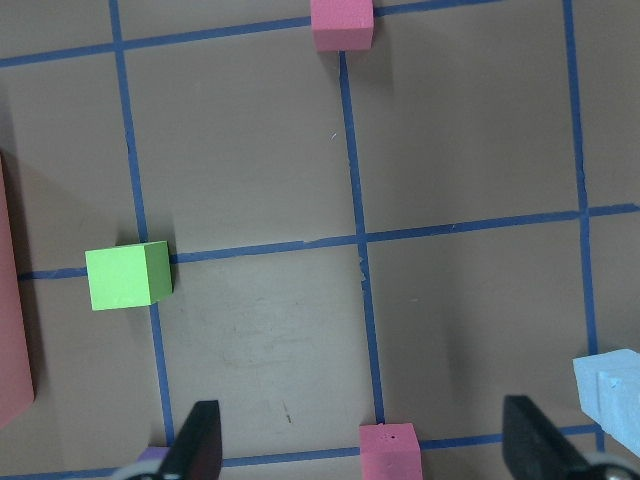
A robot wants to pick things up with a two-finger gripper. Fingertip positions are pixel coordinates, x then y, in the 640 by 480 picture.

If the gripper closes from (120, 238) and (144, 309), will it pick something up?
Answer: Yes

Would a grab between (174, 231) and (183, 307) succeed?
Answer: No

